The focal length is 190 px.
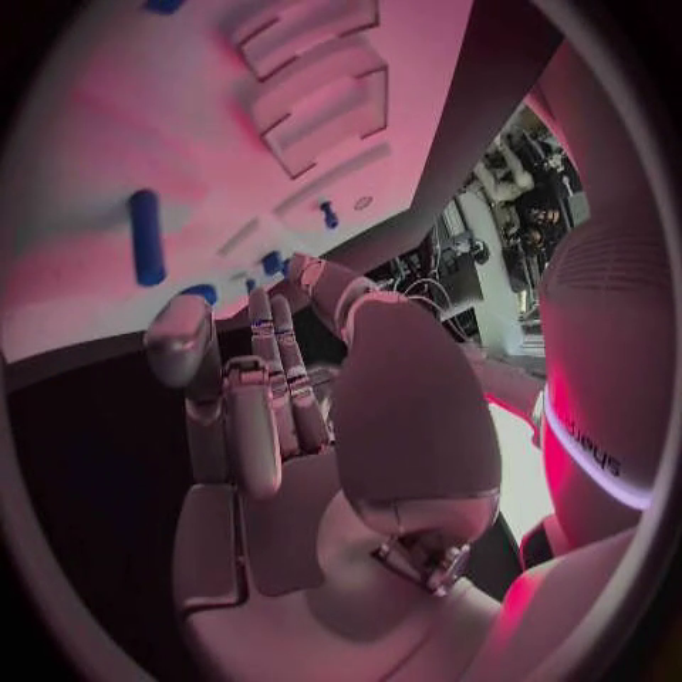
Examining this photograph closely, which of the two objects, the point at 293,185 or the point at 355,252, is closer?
the point at 293,185

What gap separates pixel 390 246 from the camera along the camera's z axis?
1.545 ft

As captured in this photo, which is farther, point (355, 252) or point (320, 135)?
point (355, 252)

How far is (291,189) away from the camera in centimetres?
13.8

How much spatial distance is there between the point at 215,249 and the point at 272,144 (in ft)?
0.372

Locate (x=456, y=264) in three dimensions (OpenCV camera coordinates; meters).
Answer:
(0.968, -0.485, 1.335)

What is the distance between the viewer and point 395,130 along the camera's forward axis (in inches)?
4.47

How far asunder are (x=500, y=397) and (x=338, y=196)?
524 millimetres

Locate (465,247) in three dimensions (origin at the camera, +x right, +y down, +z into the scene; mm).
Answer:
(1042, -599, 1291)

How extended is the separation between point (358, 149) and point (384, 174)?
55 mm

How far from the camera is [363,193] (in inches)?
7.21

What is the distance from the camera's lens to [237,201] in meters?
0.118

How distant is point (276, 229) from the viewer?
0.577 ft

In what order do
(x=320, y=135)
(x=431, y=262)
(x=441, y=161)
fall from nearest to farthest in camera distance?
(x=320, y=135) < (x=441, y=161) < (x=431, y=262)

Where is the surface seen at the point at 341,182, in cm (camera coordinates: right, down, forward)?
(0.4, -11.2, 15.0)

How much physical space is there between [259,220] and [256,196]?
28mm

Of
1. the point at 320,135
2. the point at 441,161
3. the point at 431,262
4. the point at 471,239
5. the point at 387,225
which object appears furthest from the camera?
the point at 471,239

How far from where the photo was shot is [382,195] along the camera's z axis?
0.677 feet

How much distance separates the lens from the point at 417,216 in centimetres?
33.3

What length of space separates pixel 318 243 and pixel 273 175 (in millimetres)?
144

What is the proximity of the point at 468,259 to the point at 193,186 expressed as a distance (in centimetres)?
171.7

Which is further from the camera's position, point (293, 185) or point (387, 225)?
point (387, 225)

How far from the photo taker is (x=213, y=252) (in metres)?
0.154
